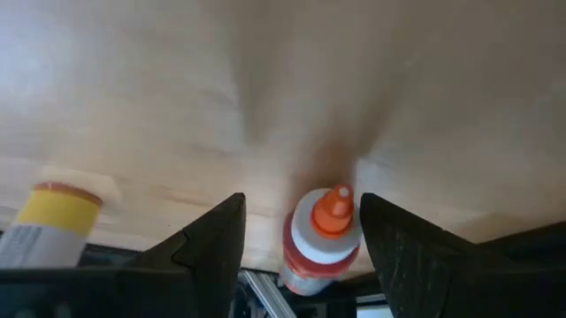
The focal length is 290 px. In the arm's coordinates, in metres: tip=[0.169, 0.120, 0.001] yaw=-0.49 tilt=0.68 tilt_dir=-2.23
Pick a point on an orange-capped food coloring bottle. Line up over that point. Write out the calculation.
Orange-capped food coloring bottle: pixel (320, 240)
Spot straight below the gripper: (310, 207)
Offset right in the picture ≈ 0.004 m
Offset up in the picture ≈ 0.000 m
Picture right, in the arm's axes = (cos(yaw), sin(yaw)) = (cos(-0.49), sin(-0.49)) = (0.882, -0.471)
Picture up, in the arm's axes = (-sin(yaw), cos(yaw)) = (0.471, 0.882)
Move = offset right × picture right + offset up × picture up = 0.004 × (0.882, -0.471) + 0.000 × (0.471, 0.882) = (0.004, -0.002) m
New position = tip + move = (0.169, 0.120) + (0.004, -0.002) = (0.173, 0.118) m
Distance to move = √(0.004² + (-0.002)²) = 0.004 m
Lined up to begin with (within 0.02 m)? 0.004 < 0.02, so yes
